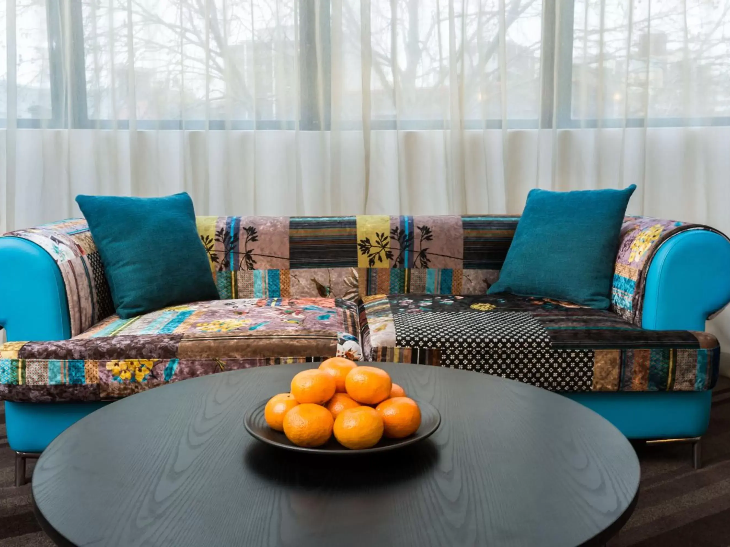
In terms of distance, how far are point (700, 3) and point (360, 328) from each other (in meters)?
2.17

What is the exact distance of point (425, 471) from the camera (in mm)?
971

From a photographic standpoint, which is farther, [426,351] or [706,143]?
[706,143]

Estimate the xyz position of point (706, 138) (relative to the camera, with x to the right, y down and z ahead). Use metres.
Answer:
(1.50, -0.59, 3.09)

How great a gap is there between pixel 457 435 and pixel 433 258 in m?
1.53

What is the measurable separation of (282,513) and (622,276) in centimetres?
170

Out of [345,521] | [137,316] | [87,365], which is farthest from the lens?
[137,316]

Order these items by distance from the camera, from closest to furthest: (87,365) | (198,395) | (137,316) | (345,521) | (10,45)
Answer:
(345,521), (198,395), (87,365), (137,316), (10,45)

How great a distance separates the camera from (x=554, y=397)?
1.31 meters

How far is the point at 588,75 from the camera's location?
10.2 feet

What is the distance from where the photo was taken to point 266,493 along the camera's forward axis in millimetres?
909

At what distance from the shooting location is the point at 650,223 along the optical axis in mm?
2248

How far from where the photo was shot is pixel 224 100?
3015 millimetres

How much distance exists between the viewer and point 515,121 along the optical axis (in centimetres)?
317

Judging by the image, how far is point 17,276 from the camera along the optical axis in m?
1.90

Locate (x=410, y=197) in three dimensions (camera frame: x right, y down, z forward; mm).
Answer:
(205, -345, 3167)

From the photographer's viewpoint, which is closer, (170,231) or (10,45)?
(170,231)

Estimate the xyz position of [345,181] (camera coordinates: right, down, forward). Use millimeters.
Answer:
(-87, -409, 3121)

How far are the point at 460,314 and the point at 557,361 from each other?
14.6 inches

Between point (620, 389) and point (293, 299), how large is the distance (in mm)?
1121

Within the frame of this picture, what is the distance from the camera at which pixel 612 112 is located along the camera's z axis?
10.2 ft

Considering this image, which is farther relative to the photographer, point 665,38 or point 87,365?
point 665,38

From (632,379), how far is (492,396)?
0.79 m
